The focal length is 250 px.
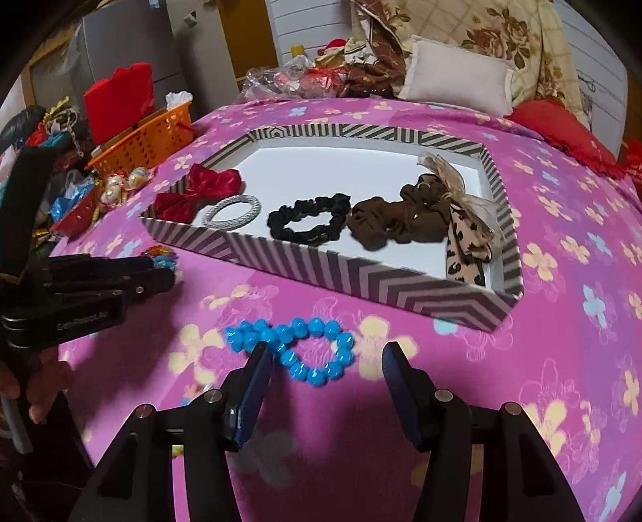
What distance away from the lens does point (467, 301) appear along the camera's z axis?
4.27 inches

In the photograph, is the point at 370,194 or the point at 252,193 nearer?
the point at 370,194

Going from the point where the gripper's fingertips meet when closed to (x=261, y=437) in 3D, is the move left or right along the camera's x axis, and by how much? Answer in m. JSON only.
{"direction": "left", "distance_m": 0.033}

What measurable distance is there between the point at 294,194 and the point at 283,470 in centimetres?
22.8

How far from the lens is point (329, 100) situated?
57.9 centimetres

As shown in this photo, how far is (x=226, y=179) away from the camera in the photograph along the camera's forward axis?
9.68 inches

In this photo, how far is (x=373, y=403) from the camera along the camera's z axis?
11.1 cm

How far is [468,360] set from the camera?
115mm

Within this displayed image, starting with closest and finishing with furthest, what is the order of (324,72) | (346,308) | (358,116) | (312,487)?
1. (312,487)
2. (346,308)
3. (358,116)
4. (324,72)

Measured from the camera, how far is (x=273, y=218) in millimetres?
195

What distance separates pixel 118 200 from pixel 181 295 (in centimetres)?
40.0

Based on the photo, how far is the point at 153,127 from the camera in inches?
15.83

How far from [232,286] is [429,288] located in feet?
0.43

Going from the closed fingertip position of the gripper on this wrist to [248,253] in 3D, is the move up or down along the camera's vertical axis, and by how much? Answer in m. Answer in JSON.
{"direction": "up", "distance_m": 0.058}

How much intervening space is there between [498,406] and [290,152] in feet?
1.16

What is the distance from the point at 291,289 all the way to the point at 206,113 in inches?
72.70

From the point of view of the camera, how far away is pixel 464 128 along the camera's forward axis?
343 millimetres

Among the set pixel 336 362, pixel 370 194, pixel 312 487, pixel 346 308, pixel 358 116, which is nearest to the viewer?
pixel 312 487

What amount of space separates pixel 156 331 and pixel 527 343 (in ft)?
0.84

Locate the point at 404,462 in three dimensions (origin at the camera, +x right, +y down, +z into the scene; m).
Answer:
(0.038, 0.083, 0.090)

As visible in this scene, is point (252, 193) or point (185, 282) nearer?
point (185, 282)

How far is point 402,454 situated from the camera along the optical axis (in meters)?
0.09

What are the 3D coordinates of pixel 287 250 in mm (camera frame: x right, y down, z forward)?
(-20, -20, 138)

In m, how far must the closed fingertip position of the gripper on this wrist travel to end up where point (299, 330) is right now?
0.02

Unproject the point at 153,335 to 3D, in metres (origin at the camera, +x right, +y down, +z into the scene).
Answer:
(-0.129, 0.038, 0.154)

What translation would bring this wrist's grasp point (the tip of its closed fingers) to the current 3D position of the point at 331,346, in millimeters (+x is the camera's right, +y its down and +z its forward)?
(3, -3, 5)
